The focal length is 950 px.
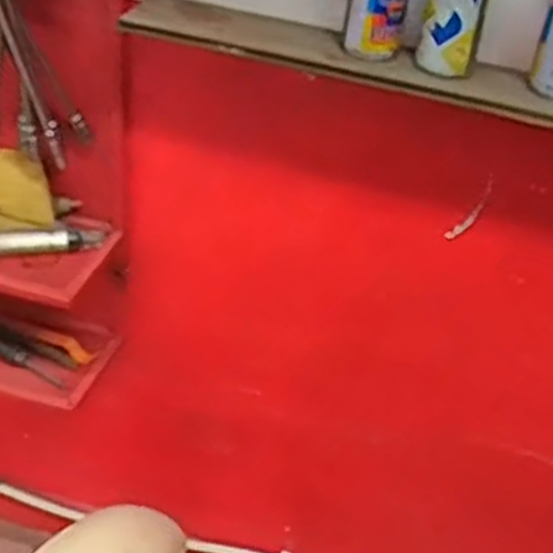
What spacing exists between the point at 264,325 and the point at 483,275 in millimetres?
335

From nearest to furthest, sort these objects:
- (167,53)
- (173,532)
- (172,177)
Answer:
(173,532), (167,53), (172,177)

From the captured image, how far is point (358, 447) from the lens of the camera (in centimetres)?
149.1

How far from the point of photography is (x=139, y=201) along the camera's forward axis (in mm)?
1311

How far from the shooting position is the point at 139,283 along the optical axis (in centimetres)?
139.9

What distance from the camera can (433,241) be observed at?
1.236 meters

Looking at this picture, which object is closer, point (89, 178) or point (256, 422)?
point (89, 178)

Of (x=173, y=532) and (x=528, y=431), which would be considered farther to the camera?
(x=528, y=431)

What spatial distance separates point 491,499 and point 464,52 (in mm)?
772

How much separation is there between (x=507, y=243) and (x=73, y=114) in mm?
578

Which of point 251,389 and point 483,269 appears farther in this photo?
point 251,389

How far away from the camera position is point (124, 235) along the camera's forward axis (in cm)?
134.8

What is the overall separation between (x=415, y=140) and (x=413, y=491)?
0.656 meters

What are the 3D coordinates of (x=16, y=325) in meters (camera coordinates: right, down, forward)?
(-0.377, 0.072, 1.395)

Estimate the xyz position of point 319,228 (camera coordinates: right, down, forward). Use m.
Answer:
(0.058, -0.064, 1.255)

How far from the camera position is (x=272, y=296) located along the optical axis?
4.454ft

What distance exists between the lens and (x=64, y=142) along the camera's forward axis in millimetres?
1246

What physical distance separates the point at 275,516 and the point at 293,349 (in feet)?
1.156

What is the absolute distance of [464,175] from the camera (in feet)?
3.712

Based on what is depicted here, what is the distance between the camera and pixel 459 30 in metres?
0.974

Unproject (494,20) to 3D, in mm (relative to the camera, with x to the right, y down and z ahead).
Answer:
(260, -306, 1120)

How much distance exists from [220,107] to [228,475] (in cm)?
67.6

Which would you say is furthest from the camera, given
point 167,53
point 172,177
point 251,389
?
point 251,389
